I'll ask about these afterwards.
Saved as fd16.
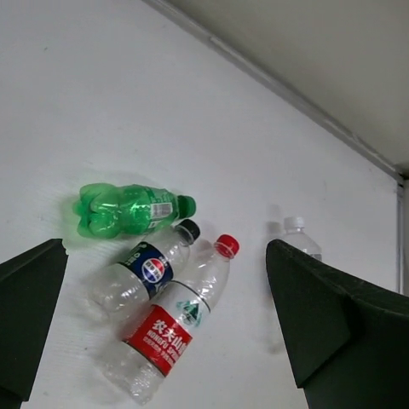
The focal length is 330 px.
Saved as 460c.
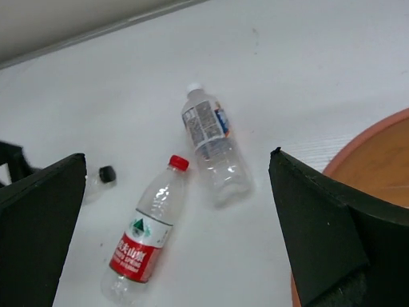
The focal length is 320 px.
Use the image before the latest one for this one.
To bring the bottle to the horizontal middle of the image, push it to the right.
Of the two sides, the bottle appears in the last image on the left.
